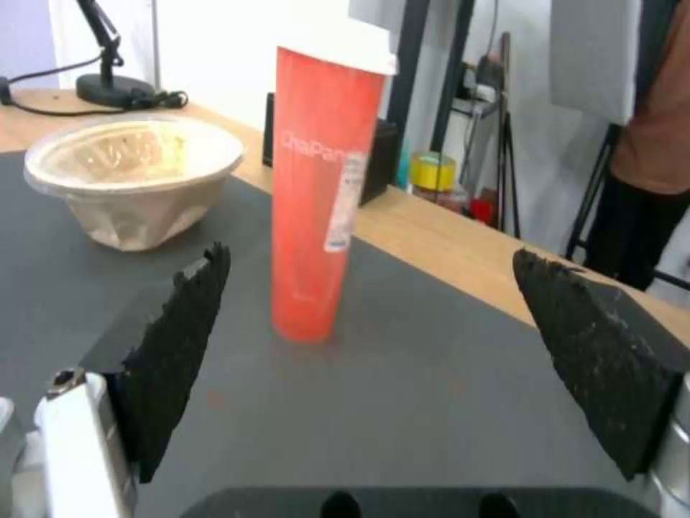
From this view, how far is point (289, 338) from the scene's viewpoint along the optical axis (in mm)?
291

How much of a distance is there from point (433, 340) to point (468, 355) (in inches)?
1.33

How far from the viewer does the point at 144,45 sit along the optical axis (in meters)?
0.87

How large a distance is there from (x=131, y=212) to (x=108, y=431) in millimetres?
290

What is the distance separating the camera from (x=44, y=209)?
0.35 meters

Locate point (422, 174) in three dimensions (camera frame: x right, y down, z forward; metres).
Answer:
(0.209, -0.169, 0.944)

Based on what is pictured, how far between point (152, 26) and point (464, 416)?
0.96 m

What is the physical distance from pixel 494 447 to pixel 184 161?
39.5 centimetres

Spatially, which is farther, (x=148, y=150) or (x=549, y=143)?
(x=549, y=143)

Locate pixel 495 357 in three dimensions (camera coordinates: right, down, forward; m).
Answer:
(0.143, 0.071, 0.329)

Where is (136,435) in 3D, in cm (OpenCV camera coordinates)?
(-4.6, 2.9, 7.6)

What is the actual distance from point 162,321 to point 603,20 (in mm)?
1577

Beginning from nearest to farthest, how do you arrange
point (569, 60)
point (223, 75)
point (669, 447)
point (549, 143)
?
point (669, 447) → point (223, 75) → point (569, 60) → point (549, 143)

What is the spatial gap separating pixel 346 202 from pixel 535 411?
0.679ft

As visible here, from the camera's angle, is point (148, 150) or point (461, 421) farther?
point (148, 150)

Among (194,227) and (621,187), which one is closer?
(194,227)

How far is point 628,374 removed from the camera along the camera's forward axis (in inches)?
3.11

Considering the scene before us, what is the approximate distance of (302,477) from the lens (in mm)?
213

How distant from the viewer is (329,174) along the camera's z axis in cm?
23.9

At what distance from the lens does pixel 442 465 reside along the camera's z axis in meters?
0.24

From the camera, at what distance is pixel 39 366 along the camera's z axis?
229mm

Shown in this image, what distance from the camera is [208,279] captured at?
10.8 cm

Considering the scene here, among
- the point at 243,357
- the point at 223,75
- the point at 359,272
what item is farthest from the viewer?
the point at 223,75
